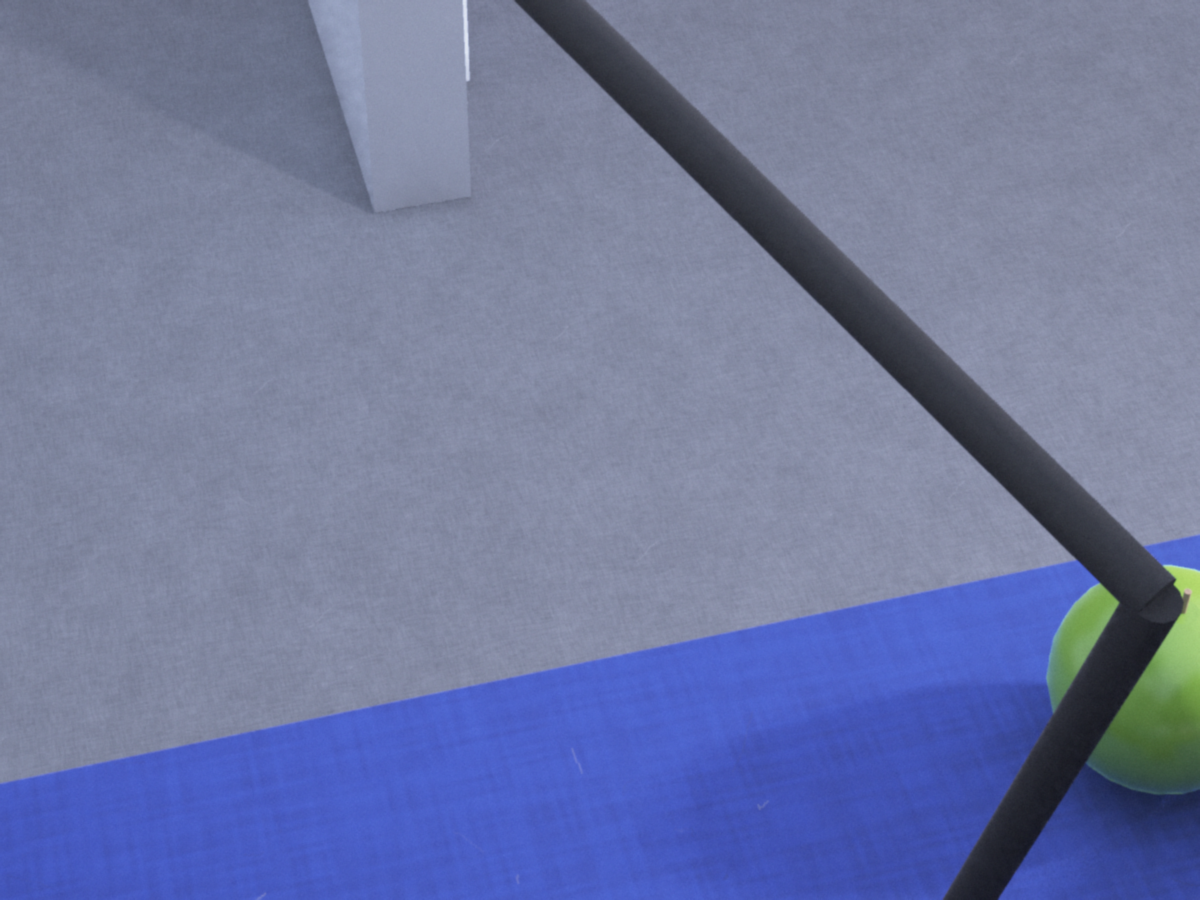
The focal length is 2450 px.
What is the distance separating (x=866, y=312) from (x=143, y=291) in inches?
75.19

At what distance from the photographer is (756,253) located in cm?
241.7

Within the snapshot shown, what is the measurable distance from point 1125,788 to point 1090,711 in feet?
1.066

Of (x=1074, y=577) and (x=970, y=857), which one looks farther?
(x=1074, y=577)

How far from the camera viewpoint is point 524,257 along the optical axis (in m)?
2.410

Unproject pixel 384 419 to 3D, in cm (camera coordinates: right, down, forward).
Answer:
(-19.8, -2.8, 225.6)

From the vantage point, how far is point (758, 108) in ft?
8.443

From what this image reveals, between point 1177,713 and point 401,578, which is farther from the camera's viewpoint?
point 401,578

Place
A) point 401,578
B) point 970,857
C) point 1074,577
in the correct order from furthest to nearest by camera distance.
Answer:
1. point 401,578
2. point 1074,577
3. point 970,857

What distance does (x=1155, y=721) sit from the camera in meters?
0.803

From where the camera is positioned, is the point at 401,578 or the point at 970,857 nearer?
the point at 970,857

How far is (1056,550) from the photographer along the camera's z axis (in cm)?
215.1

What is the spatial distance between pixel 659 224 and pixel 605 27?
1887mm

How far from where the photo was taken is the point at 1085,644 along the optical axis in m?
0.819

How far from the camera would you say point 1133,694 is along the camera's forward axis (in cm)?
80.4

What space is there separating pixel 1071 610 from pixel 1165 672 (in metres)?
0.048

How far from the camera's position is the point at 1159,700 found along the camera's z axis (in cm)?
80.1

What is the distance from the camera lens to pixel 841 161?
8.250 feet

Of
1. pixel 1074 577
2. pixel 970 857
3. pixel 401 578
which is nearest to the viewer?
pixel 970 857

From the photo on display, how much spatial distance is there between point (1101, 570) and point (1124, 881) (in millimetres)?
343

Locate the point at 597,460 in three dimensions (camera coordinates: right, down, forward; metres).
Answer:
(-0.002, 0.009, 2.222)

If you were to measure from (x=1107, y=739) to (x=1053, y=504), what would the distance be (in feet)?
1.045

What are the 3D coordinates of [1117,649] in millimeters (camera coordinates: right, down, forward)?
(110, 42, 521)
